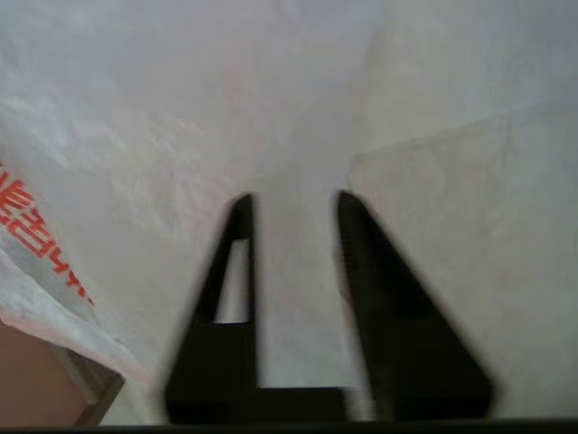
- depth to point (x=528, y=145): 311 mm.
- spatial distance point (x=392, y=152) to point (x=505, y=234): 121 mm.
- camera-to-point (x=505, y=234) distance: 343 mm.
- camera range to point (x=528, y=64): 289 mm.
